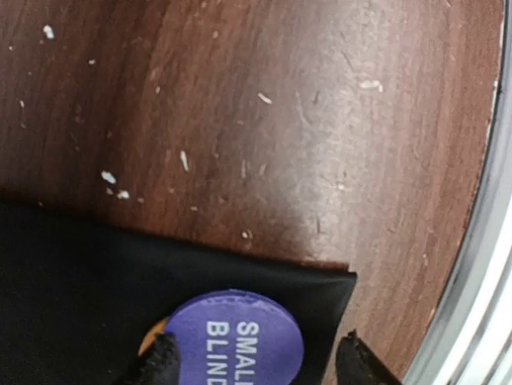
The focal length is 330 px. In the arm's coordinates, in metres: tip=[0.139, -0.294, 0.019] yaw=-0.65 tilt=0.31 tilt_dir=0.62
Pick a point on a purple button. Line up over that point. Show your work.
Purple button: at (241, 346)
Where the gripper would land: (256, 347)
Gap right in the image ≈ -0.005 m
Gap up in the image ≈ 0.000 m
Image right, in the arm's axes = (cos(yaw), sin(yaw)) = (cos(-0.65), sin(-0.65)) = (0.796, -0.605)
Image up, in the arm's axes = (-sin(yaw), cos(yaw)) = (0.605, 0.796)
Move = gap right × image right + gap up × image up = -0.005 × (0.796, -0.605) + 0.000 × (0.605, 0.796) = (-0.004, 0.003) m
New position = tip + move = (0.139, -0.294) + (-0.004, 0.003) = (0.135, -0.291) m
Length of the move = √((-0.004)² + 0.003²) = 0.005 m
Lined up before the move (within 0.02 m)? 0.005 < 0.02, so yes
